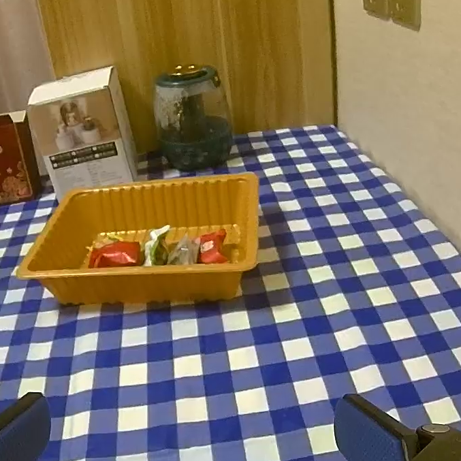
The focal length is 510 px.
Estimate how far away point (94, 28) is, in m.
0.79
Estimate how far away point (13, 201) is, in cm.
85.5
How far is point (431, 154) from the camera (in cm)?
61.2
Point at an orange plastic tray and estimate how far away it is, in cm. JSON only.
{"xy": [58, 278], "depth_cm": 55.1}
